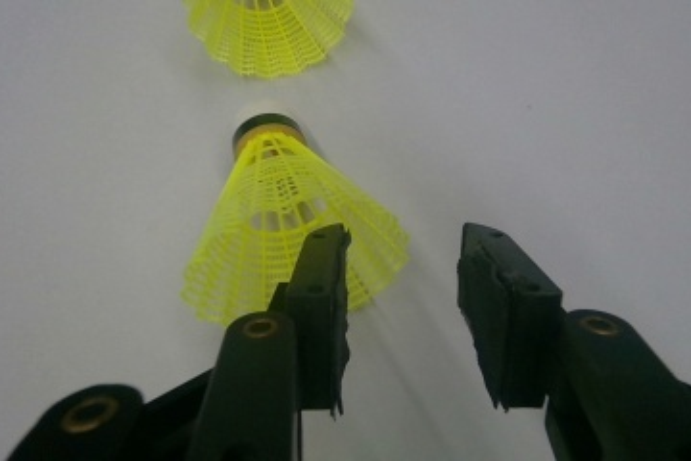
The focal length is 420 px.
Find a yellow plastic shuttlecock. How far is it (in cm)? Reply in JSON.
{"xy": [267, 35], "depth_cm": 18.6}
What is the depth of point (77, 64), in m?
0.181
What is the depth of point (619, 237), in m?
0.168
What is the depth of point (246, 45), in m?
0.180
